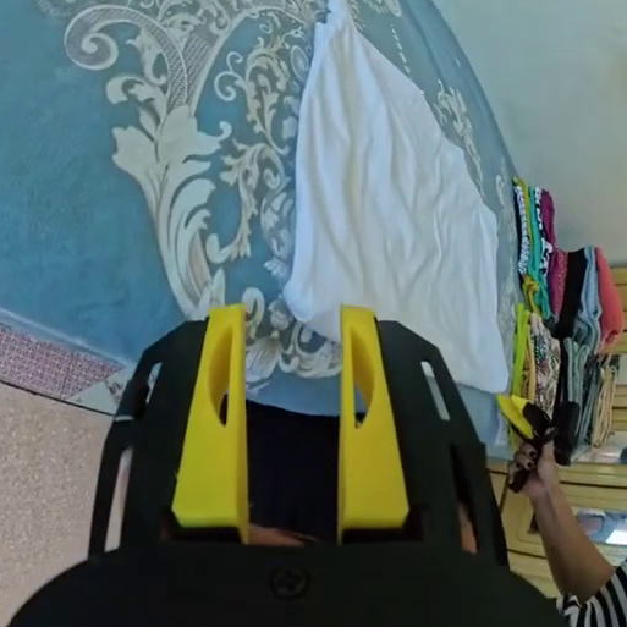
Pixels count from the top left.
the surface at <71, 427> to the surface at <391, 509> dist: 75.6 centimetres
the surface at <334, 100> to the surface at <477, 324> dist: 44.1 centimetres
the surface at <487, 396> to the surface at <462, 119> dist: 61.8 centimetres
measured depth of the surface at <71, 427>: 57.8 centimetres
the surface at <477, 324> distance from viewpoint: 56.6 centimetres
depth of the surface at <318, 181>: 26.9 centimetres
